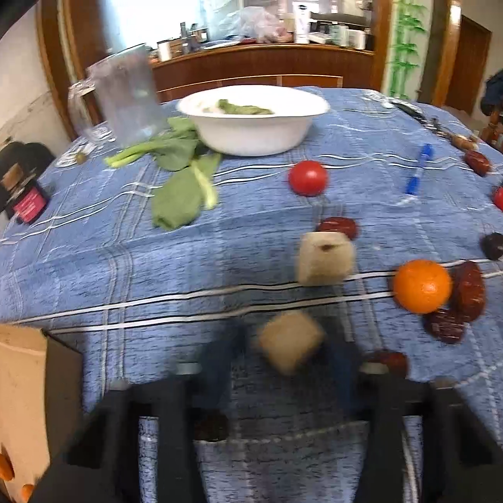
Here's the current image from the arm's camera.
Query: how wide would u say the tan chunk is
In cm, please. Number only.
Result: 2.8
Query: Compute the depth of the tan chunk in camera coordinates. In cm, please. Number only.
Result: 10.1
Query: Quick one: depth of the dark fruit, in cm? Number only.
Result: 9.4
